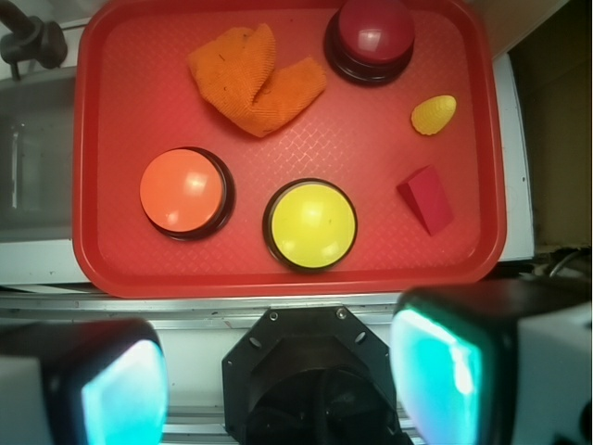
Give the depth of the yellow cone at (433, 114) relative to the camera. Report lengths in cm. A rough figure will do. Leave out the unit.
27
Tell me the distance between the camera and the crumpled orange cloth at (255, 78). Report lengths in cm. A rough figure will do. Leave out the unit.
24
How far is the crumpled orange cloth at (255, 78) located from the orange button at (182, 190), in cm? A rough figure will do. Leave out the unit.
11
How far into the scene is the spot at pixel (72, 271), counting from the camera, in cm? A rough figure will do. Leave out the unit.
28
Q: distance between the yellow cone at (433, 114) and the red tray at (233, 286), in cm? A rough figure will do. Leave out the unit.
24
Find the depth of the orange button at (182, 190). Report lengths in cm. A rough figure will do. Leave out the unit.
25
What's the z-distance of the red wedge at (427, 199) from the camera, in cm? A rough figure will do. Leave out the unit.
28
